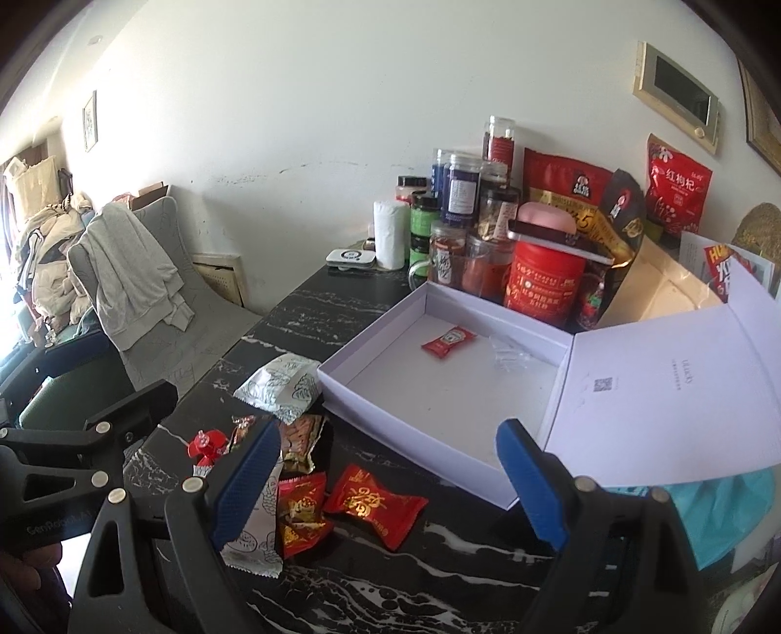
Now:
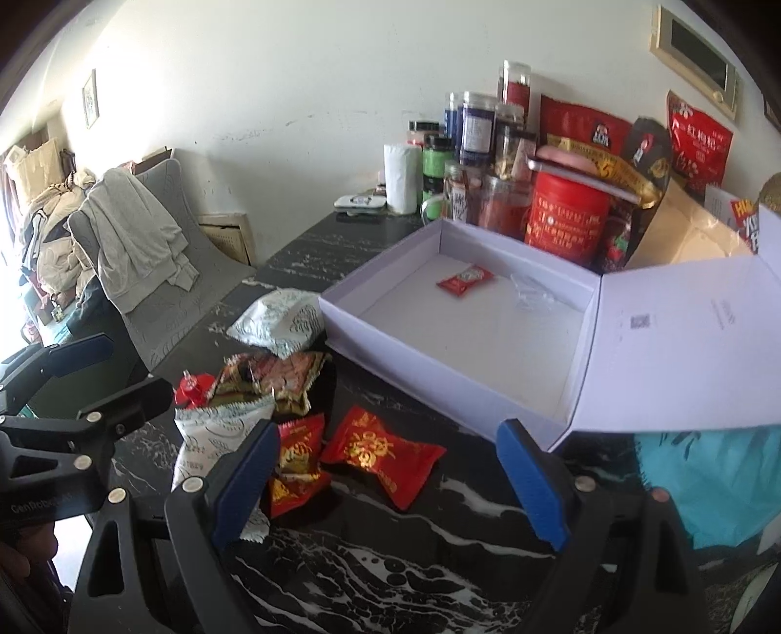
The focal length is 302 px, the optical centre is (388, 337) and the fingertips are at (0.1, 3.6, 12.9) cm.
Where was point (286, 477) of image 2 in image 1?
[296, 525]
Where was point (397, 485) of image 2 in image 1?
[388, 530]
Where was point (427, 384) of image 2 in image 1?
[412, 445]
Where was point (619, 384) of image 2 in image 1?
[577, 445]
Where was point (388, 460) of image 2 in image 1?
[380, 510]
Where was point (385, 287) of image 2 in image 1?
[375, 352]
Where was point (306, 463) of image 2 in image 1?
[312, 513]
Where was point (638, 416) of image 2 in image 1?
[594, 471]
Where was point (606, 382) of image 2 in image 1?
[567, 443]
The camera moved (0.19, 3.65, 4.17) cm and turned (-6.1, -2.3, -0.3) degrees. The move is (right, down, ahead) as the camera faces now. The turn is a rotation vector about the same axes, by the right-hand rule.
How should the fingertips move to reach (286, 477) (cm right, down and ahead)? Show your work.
Match in image 1: (296, 525)
Lens distortion: too large to triangulate
Depth by eye ≈ 18.2 cm
Right of the camera ≈ -7.0 cm
Down from the camera ≈ 9.6 cm
Offset = (right, down, depth) − fingertips = (-7.0, 9.6, 18.2) − (0.1, 3.6, 12.9) = (-7.1, 6.0, 5.3) cm
Between the fingers? no
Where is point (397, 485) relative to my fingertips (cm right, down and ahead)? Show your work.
Match in image 1: (388, 530)
Lens distortion: too large to triangulate
Depth by eye ≈ 19.0 cm
Right of the camera ≈ 0.6 cm
Down from the camera ≈ 10.2 cm
Offset = (right, down, depth) − fingertips = (0.6, 10.2, 19.0) − (0.1, 3.6, 12.9) = (0.5, 6.6, 6.1) cm
Between the fingers? no
